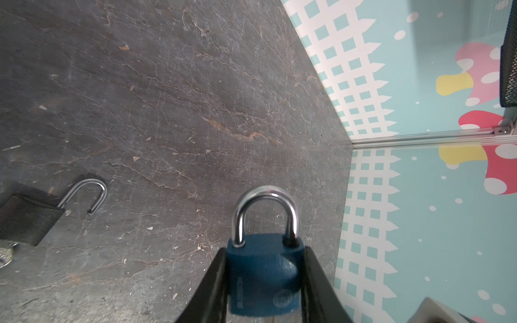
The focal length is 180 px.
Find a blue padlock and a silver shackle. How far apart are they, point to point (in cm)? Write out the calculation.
Blue padlock: at (264, 259), depth ≈ 7.9 cm
Silver shackle: at (270, 192), depth ≈ 8.3 cm
Difference in the image plane ≈ 2.7 cm
Depth difference = 8.3 - 7.9 = 0.4 cm
Total distance = sqrt(difference in the image plane^2 + depth difference^2) = sqrt(2.7^2 + 0.4^2) = 2.7 cm
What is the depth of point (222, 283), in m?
0.080
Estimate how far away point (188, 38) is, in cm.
24.8
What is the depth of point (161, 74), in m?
0.221
